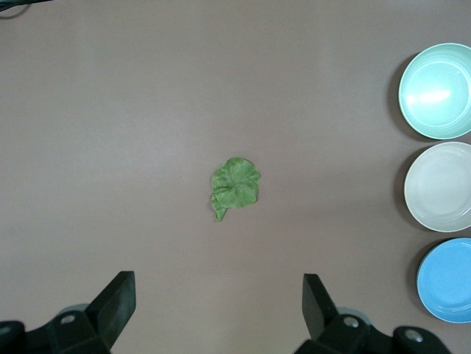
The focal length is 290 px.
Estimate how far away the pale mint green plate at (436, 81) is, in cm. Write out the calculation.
Physical size ≈ 19.0 cm
Opposite edges: (434, 46), (434, 138)
Apparent size = 138 − 46 = 92 px
Depth = focal length × physical size / apparent size = 290 × 19.0 / 92 = 59.9 cm
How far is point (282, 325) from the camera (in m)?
0.673
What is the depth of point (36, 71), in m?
0.625
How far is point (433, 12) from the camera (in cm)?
60.3
